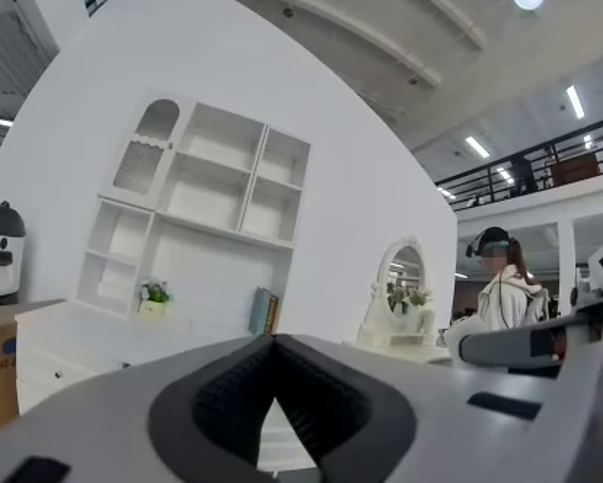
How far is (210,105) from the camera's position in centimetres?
96.2

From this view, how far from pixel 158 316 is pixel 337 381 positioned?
115.6 centimetres

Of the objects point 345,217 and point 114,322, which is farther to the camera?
point 345,217

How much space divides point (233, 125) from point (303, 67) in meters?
0.947

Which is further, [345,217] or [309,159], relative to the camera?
[345,217]

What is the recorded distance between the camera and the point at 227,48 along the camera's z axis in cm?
123.1

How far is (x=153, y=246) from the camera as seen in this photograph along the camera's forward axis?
0.945 metres

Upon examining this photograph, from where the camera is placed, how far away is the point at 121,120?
3.059 feet

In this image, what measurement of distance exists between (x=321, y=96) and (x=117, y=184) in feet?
5.021

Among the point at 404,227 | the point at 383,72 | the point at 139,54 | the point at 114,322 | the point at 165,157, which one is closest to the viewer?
the point at 114,322

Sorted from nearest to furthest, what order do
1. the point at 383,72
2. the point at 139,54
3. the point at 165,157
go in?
the point at 165,157
the point at 139,54
the point at 383,72

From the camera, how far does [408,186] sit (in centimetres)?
183.6

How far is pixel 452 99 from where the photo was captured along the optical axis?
12.667ft

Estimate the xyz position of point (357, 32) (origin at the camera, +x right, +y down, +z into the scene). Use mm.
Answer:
(1228, -4013, 3243)

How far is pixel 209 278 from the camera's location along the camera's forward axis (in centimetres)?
114.1

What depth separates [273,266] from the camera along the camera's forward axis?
1294 mm

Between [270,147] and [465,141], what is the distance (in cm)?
515.2

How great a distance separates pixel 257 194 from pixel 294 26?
427.9 cm

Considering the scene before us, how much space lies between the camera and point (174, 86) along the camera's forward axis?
1063mm

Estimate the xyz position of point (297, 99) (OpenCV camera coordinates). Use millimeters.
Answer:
(-4, -1036, 1432)

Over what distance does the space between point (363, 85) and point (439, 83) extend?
1.782 metres

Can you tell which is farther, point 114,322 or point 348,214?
point 348,214

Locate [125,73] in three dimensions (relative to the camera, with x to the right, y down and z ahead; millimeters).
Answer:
(-1118, -1108, 932)
